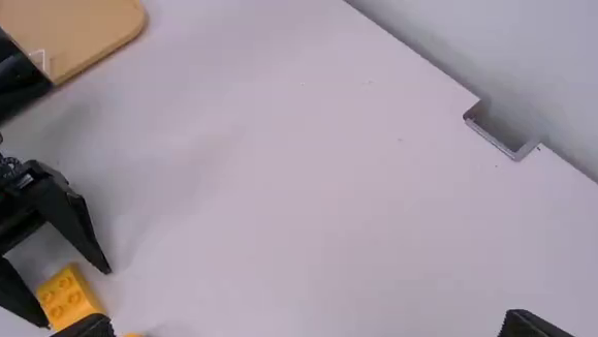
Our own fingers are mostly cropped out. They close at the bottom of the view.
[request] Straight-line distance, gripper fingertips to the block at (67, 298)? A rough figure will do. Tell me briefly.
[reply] About 12 inches straight-line.
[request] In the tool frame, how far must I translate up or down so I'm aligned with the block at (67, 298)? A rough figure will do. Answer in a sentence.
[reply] Move the gripper 6 inches down.
